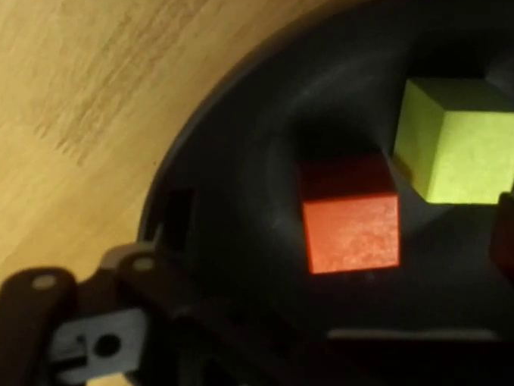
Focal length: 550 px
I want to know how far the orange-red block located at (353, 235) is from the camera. 18.7 centimeters.
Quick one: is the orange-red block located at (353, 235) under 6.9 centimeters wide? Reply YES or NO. YES.
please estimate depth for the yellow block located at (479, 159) 17.7 centimeters.
